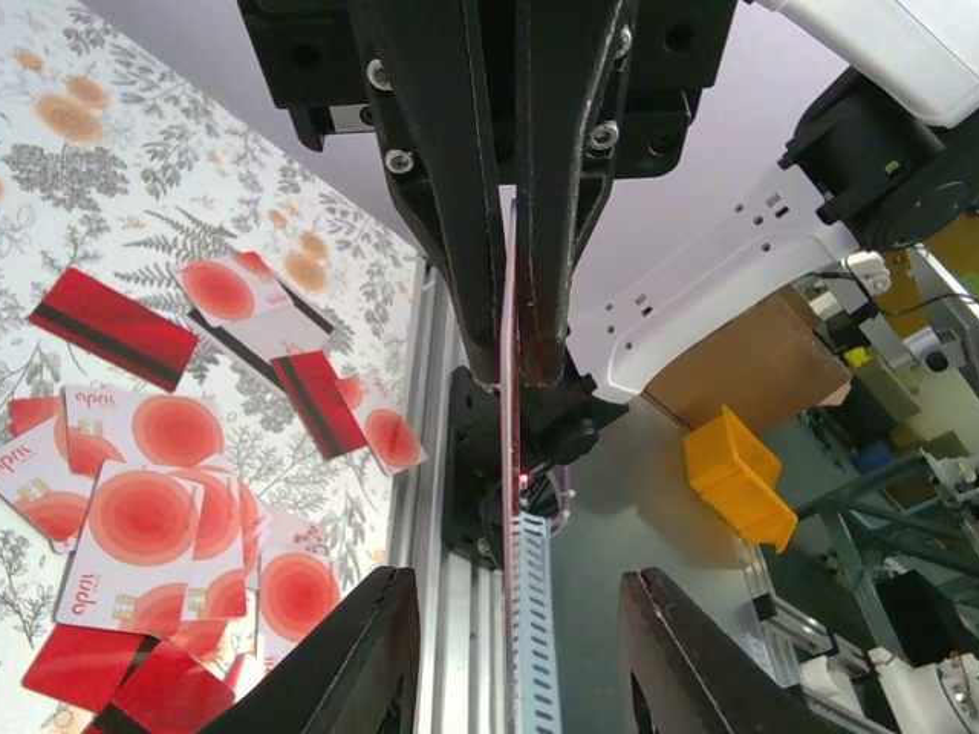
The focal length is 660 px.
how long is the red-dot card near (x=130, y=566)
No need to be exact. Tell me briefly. 3 inches.
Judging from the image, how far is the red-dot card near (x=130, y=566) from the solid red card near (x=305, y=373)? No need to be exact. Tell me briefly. Best guess: 8 inches.
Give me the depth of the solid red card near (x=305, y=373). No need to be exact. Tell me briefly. 20 inches.
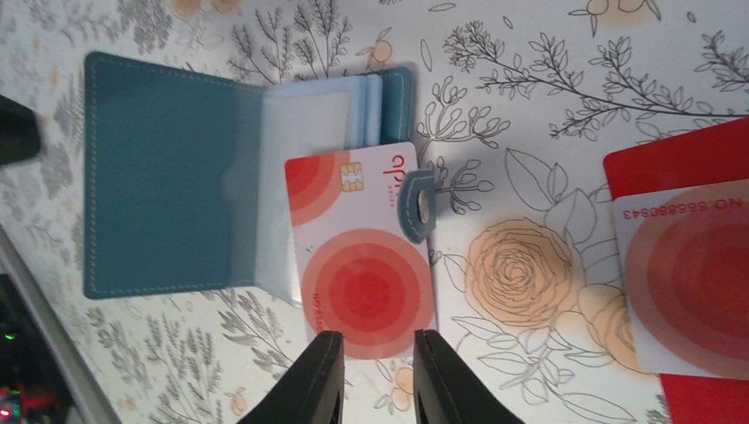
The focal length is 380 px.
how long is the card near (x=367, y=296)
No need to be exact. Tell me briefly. 3 inches.
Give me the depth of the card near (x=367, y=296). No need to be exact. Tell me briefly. 6 inches.
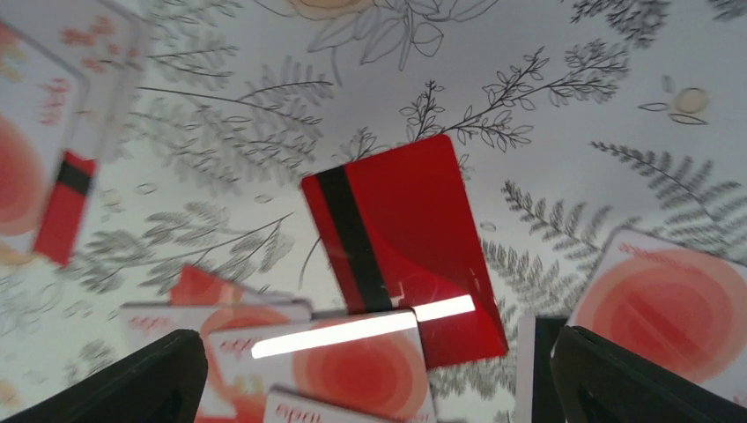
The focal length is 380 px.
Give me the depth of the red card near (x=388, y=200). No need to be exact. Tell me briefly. 5 inches.
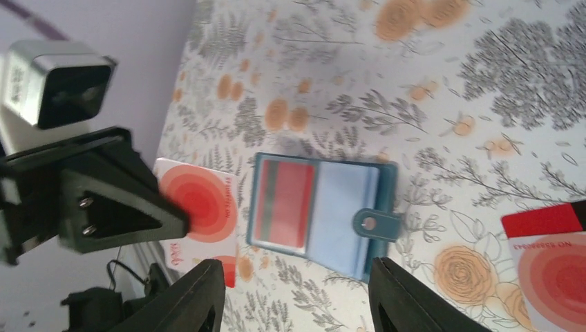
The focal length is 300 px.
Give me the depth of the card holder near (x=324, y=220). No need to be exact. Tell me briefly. 11 inches.
